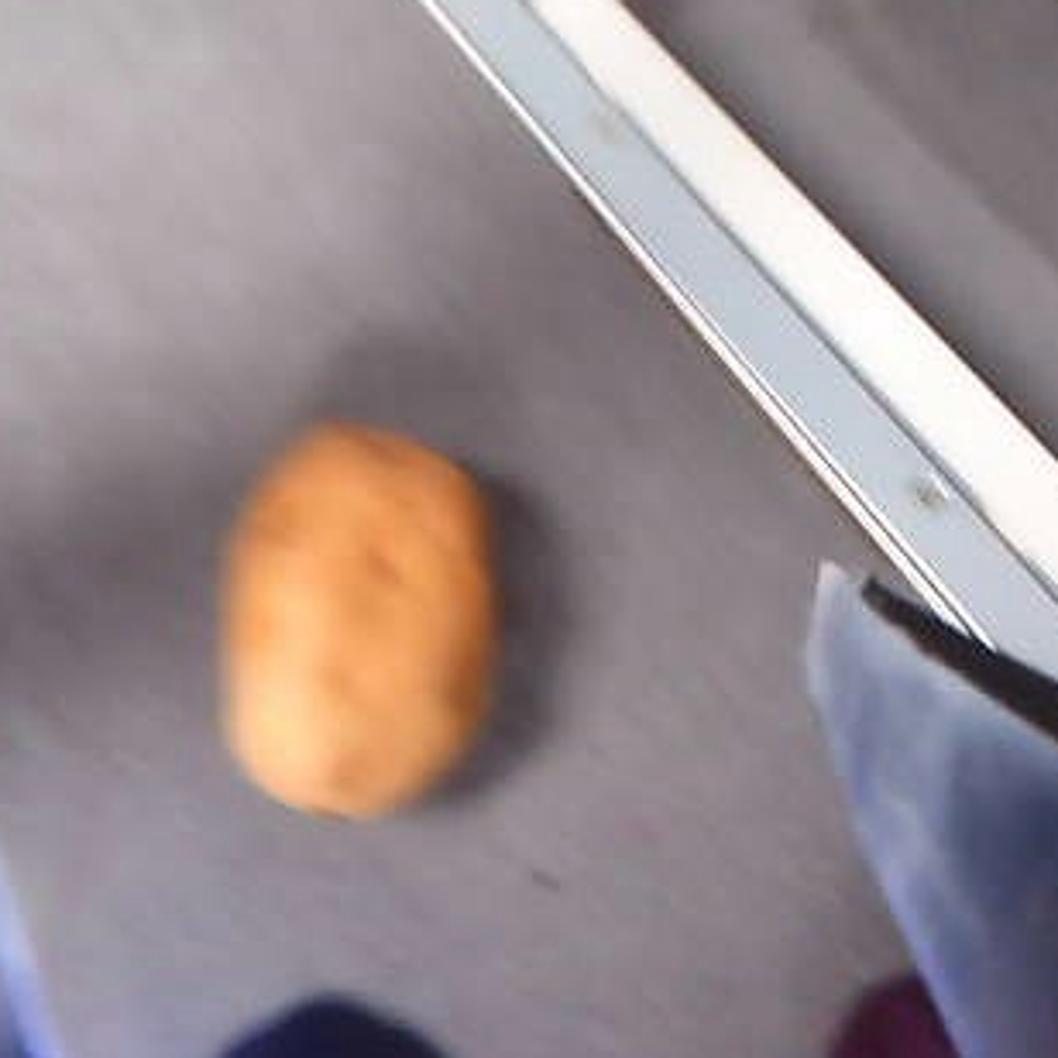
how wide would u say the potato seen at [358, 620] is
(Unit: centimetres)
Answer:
The potato seen at [358, 620]: about 6.9 centimetres.
